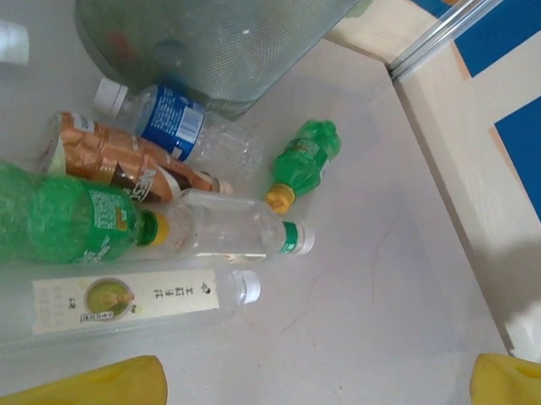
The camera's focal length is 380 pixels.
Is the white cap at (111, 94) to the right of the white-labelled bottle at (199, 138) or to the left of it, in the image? left
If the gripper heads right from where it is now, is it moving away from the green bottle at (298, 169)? yes
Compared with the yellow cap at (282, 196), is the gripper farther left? no
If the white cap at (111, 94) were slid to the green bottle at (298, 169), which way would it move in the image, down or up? down
